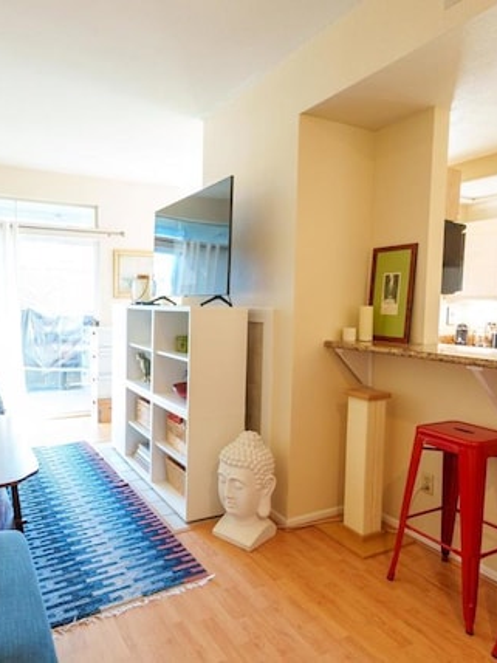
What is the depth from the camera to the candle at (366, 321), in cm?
247.9
